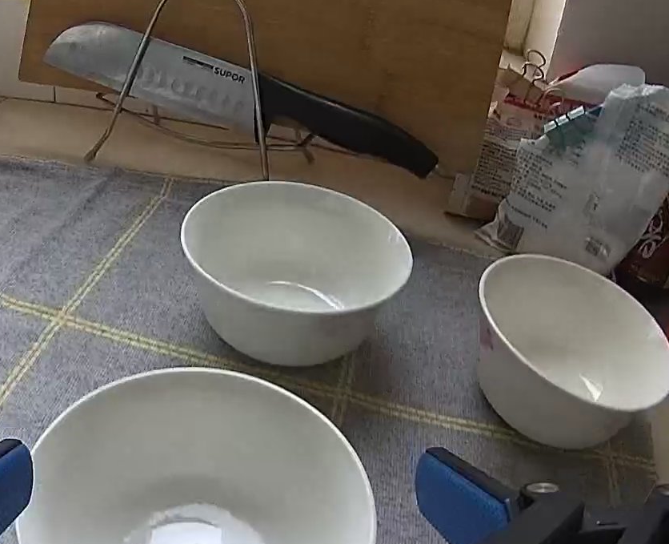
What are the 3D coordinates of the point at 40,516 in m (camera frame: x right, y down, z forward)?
(-0.087, 0.074, 0.154)

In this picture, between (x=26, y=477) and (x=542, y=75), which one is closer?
(x=26, y=477)

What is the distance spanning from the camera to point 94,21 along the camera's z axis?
1.295ft

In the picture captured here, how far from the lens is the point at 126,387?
0.194 meters

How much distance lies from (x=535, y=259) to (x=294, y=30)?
0.220 meters

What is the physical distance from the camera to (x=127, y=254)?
341 mm

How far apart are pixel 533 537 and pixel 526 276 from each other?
0.253m

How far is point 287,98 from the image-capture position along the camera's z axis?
1.268 ft

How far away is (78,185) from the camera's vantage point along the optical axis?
15.55 inches

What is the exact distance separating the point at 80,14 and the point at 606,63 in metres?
0.417

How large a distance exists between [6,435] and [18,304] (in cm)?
9.0

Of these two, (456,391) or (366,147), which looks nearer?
(456,391)

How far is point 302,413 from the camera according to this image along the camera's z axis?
201 millimetres

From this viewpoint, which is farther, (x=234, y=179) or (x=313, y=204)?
(x=234, y=179)

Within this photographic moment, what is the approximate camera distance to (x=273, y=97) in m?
0.388

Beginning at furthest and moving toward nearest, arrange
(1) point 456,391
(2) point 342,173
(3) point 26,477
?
(2) point 342,173, (1) point 456,391, (3) point 26,477

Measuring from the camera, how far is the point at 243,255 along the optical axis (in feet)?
1.041

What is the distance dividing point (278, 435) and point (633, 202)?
29.7 centimetres

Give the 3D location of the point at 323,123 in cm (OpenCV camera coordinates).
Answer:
(-0.5, -9.8, 38.8)

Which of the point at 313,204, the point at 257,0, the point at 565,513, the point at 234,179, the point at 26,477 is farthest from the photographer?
the point at 234,179

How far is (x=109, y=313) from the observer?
296 mm

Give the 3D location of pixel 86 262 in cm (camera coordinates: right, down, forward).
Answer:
(-14.4, -0.7, 32.7)

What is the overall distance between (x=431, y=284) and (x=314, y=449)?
19.5cm
